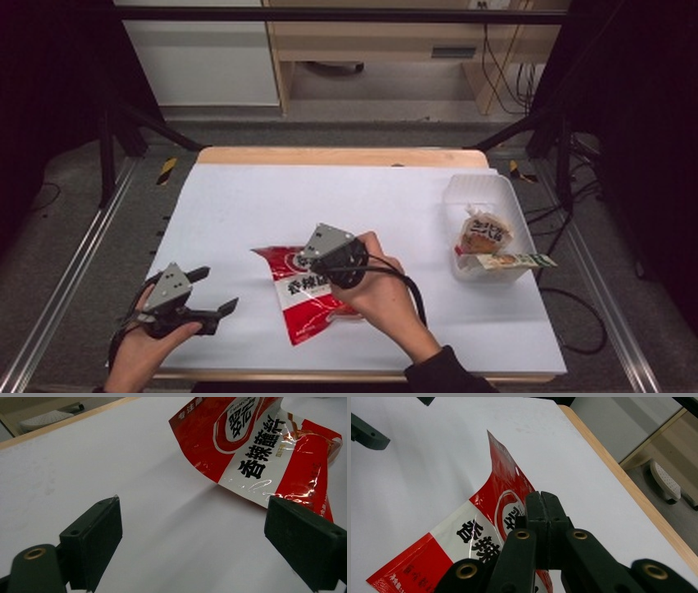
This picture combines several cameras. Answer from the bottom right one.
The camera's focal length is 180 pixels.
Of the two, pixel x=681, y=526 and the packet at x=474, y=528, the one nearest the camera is the packet at x=474, y=528.
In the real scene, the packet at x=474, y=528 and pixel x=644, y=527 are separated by 33.0 centimeters, point to point.
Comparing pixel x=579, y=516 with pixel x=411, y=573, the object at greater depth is pixel x=579, y=516.
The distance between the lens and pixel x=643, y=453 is 140.0 centimeters.
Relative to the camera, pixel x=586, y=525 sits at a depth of 30.4 centimeters.
